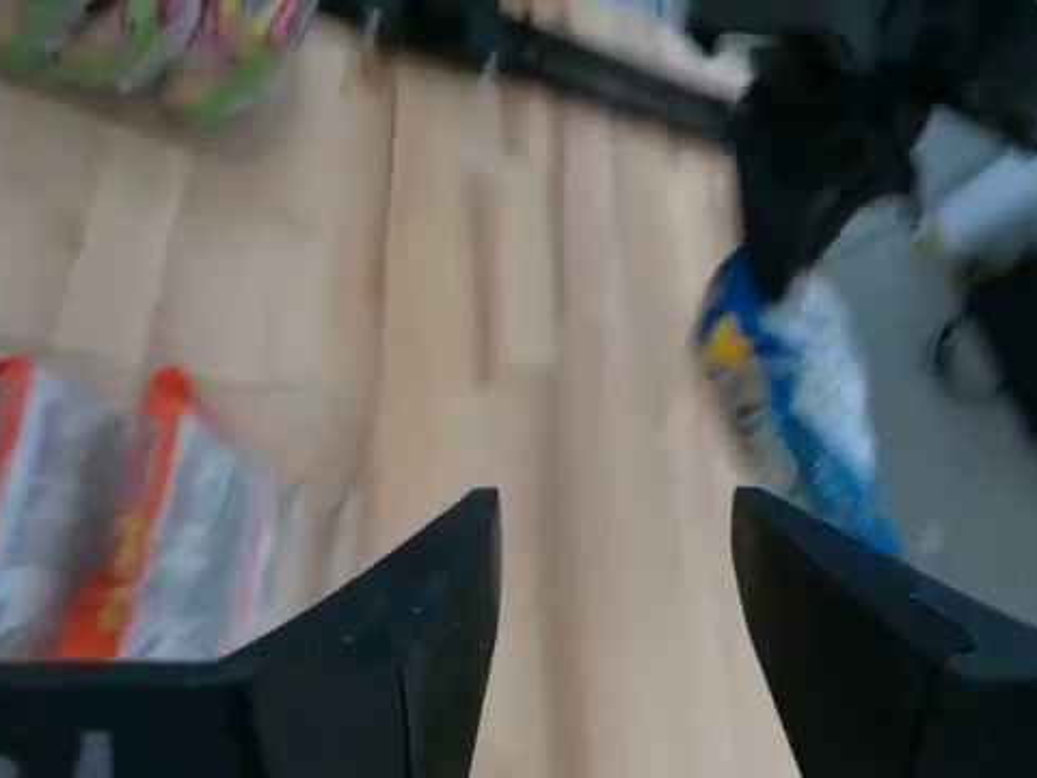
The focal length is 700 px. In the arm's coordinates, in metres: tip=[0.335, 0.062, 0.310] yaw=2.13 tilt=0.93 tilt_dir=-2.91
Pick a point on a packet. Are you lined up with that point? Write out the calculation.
Packet: at (167, 608)
Spot straight below the gripper: (334, 698)
Gap right in the picture ≈ -0.083 m
Gap up in the picture ≈ 0.022 m
Picture right, in the arm's axes = (cos(yaw), sin(yaw)) = (cos(2.13), sin(2.13)) = (-0.531, 0.848)
Picture up, in the arm's axes = (-sin(yaw), cos(yaw)) = (-0.848, -0.531)
Move = gap right × picture right + gap up × picture up = -0.083 × (-0.531, 0.848) + 0.022 × (-0.848, -0.531) = (0.025, -0.082) m
New position = tip + move = (0.335, 0.062) + (0.025, -0.082) = (0.360, -0.020) m
Length of the move = √(0.025² + (-0.082)²) = 0.086 m
Lined up (within 0.02 m)? 0.086 ≥ 0.02, so no
